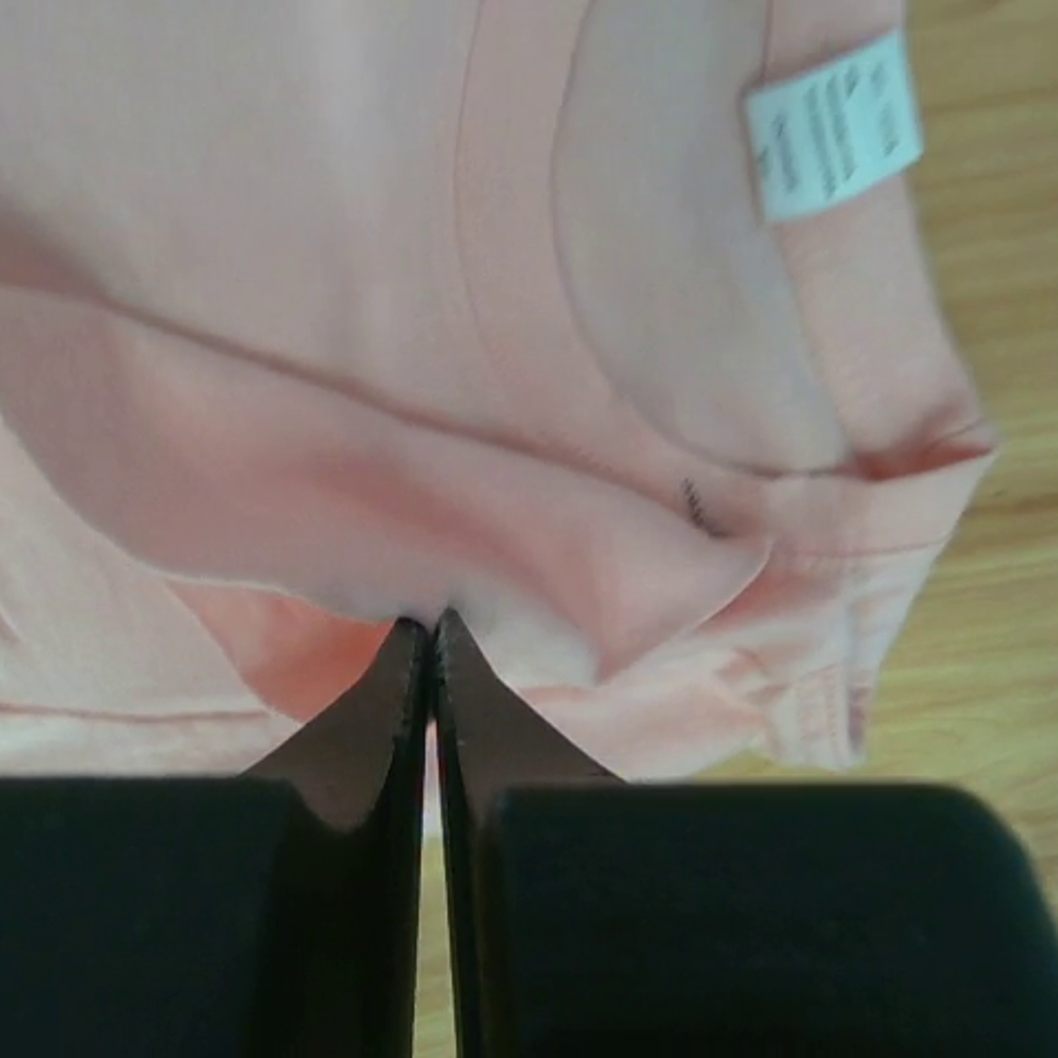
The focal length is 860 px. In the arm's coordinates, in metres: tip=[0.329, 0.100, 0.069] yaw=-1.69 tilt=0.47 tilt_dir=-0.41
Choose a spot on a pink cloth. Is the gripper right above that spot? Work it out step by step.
Pink cloth: pixel (195, 342)
Where the gripper would land: (408, 554)
Offset right in the picture ~ -0.041 m
Offset up in the picture ~ 0.043 m
Picture right, in the arm's axes = (cos(yaw), sin(yaw)) = (cos(-1.69), sin(-1.69)) = (-0.119, -0.993)
Picture up, in the arm's axes = (-sin(yaw), cos(yaw)) = (0.993, -0.119)
Move = offset right * picture right + offset up * picture up = -0.041 * (-0.119, -0.993) + 0.043 * (0.993, -0.119) = (0.048, 0.036) m
Goal = tip + move = (0.329, 0.100) + (0.048, 0.036) = (0.377, 0.136) m
Distance to move = sqrt(0.048**2 + 0.036**2) = 0.060 m
Lined up (within 0.02 m)? 0.060 >= 0.02, so no
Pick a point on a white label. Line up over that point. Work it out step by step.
White label: pixel (836, 131)
Where the gripper would land: (408, 554)
Offset right in the picture ~ 0.085 m
Offset up in the picture ~ 0.082 m
Picture right, in the arm's axes = (cos(yaw), sin(yaw)) = (cos(-1.69), sin(-1.69)) = (-0.119, -0.993)
Picture up, in the arm's axes = (-sin(yaw), cos(yaw)) = (0.993, -0.119)
Move = offset right * picture right + offset up * picture up = 0.085 * (-0.119, -0.993) + 0.082 * (0.993, -0.119) = (0.071, -0.094) m
Goal = tip + move = (0.329, 0.100) + (0.071, -0.094) = (0.400, 0.006) m
Distance to move = sqrt(0.071**2 + (-0.094)**2) = 0.118 m
Lined up to begin with (within 0.02 m)? 0.118 >= 0.02, so no
